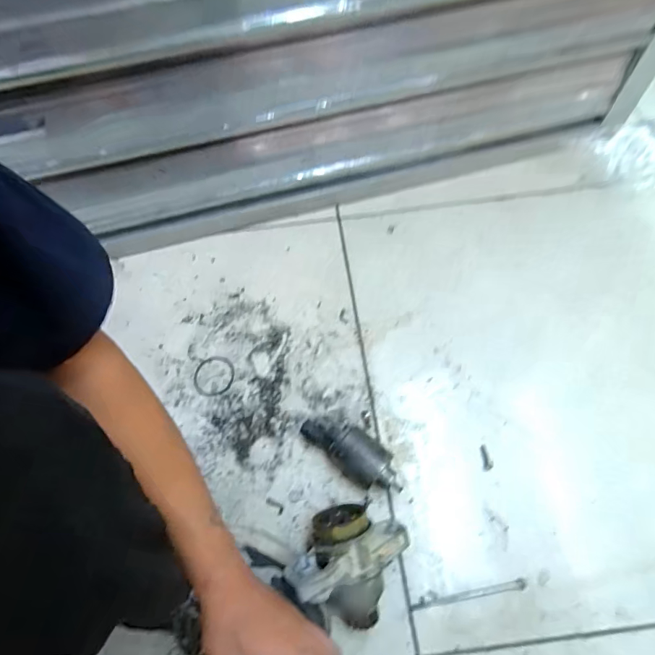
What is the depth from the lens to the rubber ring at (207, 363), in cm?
58.5
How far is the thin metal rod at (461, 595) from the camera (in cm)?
44.4
